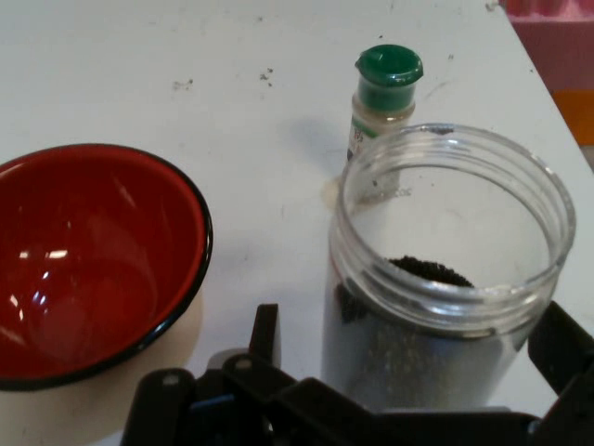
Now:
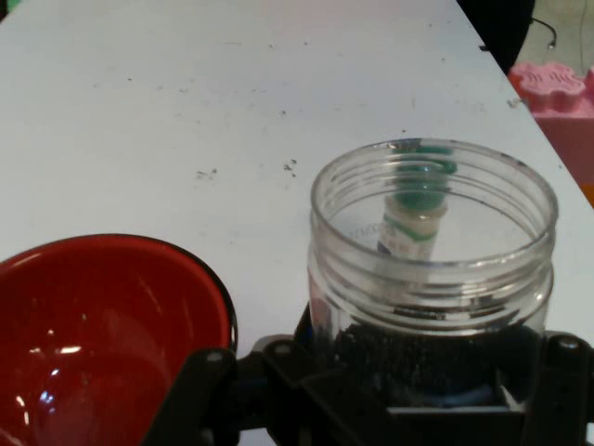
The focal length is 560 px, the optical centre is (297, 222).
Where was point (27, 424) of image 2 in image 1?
[22, 322]
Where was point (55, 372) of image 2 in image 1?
[45, 275]
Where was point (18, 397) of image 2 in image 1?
[11, 298]
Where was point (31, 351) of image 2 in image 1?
[20, 256]
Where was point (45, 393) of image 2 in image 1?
[37, 295]
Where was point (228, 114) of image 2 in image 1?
[203, 21]
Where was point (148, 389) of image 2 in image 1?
[134, 290]
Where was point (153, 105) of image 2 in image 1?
[126, 12]
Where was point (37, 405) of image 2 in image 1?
[31, 306]
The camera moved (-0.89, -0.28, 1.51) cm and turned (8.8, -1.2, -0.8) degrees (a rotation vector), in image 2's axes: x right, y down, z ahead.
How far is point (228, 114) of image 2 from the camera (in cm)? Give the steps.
Same point in image 1: (203, 21)
Lens distortion: small
Corrected for the turn = (203, 21) rotated by (-8.8, 1.2, 0.8) degrees = (221, 113)
Shift in x = 221 - 228 = -7 px, too small to triangulate
Depth by eye ≈ 54.6 cm
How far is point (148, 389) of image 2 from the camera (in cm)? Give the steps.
Same point in image 1: (134, 290)
Lens distortion: small
Corrected for the turn = (134, 290) rotated by (-8.8, 1.2, 0.8) degrees = (140, 377)
Shift in y = 377 - 389 = -12 px
Pixels from centre = 377 - 222 = 155 px
Depth = (focal length × move down - pixels from centre × move ahead) / shift = (560 × (-0.28) - 155 × 1.51) / (-12) = (-156.8 - 234.05) / (-12) = -390.85 / (-12) = 32.6 cm
